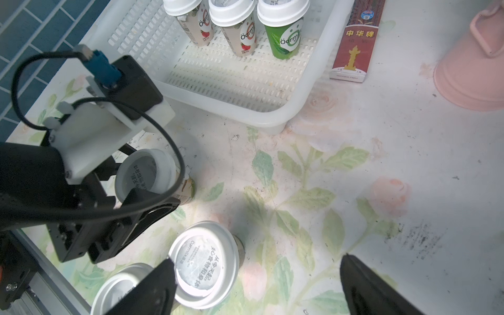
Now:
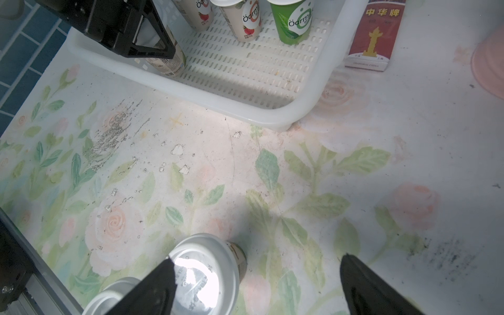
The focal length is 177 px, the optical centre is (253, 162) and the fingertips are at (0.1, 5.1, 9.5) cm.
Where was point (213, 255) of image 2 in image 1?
[217, 238]
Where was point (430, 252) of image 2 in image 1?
[404, 235]
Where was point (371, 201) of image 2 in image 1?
[353, 193]
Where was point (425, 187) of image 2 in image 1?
[398, 180]
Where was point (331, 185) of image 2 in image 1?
[319, 180]
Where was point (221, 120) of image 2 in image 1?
[221, 124]
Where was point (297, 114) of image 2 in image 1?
[288, 115]
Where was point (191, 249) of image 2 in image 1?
[196, 233]
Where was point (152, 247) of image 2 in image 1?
[156, 241]
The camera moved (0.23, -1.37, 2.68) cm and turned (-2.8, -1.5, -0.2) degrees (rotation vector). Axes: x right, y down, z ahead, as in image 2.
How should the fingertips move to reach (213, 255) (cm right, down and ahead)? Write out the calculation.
Match in image 1: (217, 238)
Lens distortion: small
Without the rotation = (217, 238) rotated by (2.8, 1.5, 0.2) degrees = (222, 228)
Shift in y = 228 - 255 = -27 px
Pixels from centre = 228 - 162 = 66 px
Depth = (focal length × move down - pixels from centre × move ahead) / shift = (177 × (-1.37) - 66 × 2.68) / (-27) = (-242.49 - 176.88) / (-27) = -419.37 / (-27) = 15.5 cm
Right of the camera ≈ -3.6 cm
Down from the camera ≈ 7.6 cm
Offset = (right, down, depth) - fingertips = (-3.6, 7.6, 15.5) - (0.1, 5.1, 9.5) = (-3.7, 2.5, 6.0) cm
Between the fingers? no
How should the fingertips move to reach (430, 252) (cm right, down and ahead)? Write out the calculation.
Match in image 1: (404, 235)
Lens distortion: small
Without the rotation = (404, 235) rotated by (2.8, 1.5, 0.2) degrees = (409, 227)
Shift in y = 227 - 252 = -25 px
Pixels from centre = 227 - 162 = 65 px
Depth = (focal length × move down - pixels from centre × move ahead) / shift = (177 × (-1.37) - 65 × 2.68) / (-25) = (-242.49 - 174.2) / (-25) = -416.69 / (-25) = 16.7 cm
Right of the camera ≈ 16.7 cm
Down from the camera ≈ 7.9 cm
Offset = (right, down, depth) - fingertips = (16.7, 7.9, 16.7) - (0.1, 5.1, 9.5) = (16.6, 2.8, 7.2) cm
Between the fingers? no
